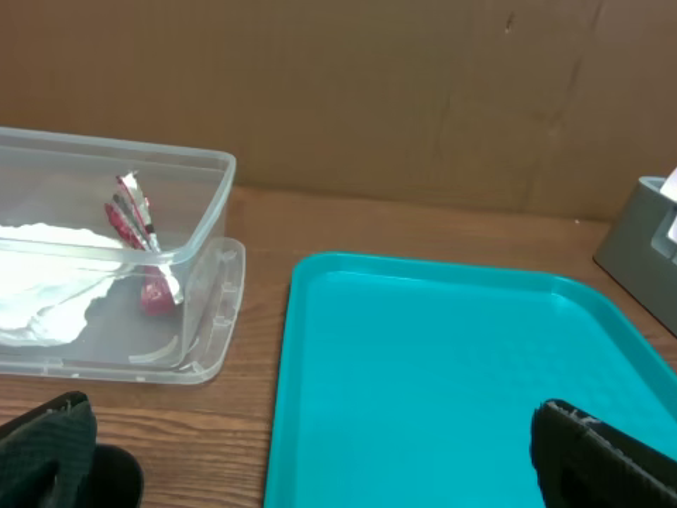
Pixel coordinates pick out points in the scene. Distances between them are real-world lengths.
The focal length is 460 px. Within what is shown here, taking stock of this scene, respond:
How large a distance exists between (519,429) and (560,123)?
1.397 ft

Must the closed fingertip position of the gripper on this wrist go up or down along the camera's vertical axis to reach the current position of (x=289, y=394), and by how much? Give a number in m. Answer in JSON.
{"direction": "down", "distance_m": 0.058}

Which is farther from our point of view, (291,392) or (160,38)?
(160,38)

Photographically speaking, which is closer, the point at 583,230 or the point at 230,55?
the point at 230,55

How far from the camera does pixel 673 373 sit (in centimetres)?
36.8

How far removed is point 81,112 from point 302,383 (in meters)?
0.457

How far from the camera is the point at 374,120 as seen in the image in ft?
1.886

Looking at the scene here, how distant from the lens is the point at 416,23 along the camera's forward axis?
0.519 metres

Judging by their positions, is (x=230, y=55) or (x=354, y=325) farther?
(x=230, y=55)

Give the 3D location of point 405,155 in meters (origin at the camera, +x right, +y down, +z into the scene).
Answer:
(0.086, -0.127, 0.600)

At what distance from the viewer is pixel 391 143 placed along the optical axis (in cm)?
59.0

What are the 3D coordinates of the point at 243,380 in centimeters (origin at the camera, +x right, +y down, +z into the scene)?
(-6.7, 8.8, 31.8)

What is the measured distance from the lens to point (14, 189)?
40.2 cm

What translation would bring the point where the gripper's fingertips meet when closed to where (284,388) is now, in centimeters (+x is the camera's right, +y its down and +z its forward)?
(-3.0, 5.3, 20.1)

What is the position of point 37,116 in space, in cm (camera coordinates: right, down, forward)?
(-37.5, -17.1, 55.0)

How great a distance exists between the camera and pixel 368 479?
0.266m

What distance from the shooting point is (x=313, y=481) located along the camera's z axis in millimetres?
258

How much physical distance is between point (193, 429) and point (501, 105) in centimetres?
50.7

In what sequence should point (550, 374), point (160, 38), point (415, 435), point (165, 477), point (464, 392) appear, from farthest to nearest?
point (160, 38)
point (550, 374)
point (464, 392)
point (415, 435)
point (165, 477)

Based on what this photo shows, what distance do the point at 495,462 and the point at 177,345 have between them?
22.0 centimetres

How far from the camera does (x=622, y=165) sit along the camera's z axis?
2.051 ft

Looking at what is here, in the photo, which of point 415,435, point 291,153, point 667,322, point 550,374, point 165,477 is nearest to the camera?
point 165,477

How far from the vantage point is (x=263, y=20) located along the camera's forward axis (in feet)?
1.671

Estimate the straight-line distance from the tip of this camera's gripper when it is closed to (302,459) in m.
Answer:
0.196

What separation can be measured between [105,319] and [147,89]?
337 millimetres

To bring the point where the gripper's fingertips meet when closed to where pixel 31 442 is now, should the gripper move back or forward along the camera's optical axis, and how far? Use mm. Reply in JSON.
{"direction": "back", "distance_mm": 23}

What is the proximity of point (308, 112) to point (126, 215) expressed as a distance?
279 millimetres
